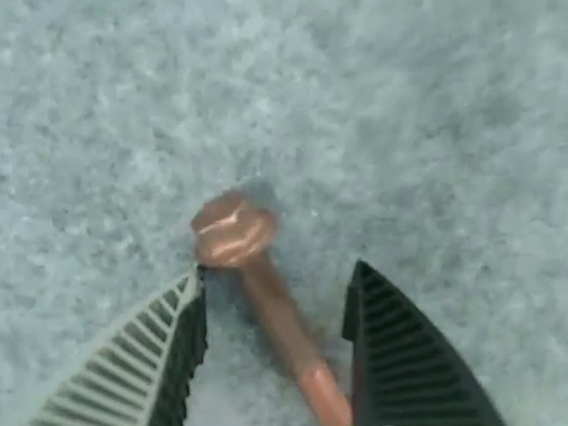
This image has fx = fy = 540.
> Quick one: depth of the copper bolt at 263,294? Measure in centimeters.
12.0 cm
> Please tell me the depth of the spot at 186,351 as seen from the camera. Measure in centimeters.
10.4 cm
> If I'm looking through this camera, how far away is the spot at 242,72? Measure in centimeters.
11.5 cm
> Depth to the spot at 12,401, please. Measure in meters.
0.129 m
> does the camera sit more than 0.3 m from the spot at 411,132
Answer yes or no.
no
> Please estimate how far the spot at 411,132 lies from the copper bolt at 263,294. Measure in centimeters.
4.9 cm
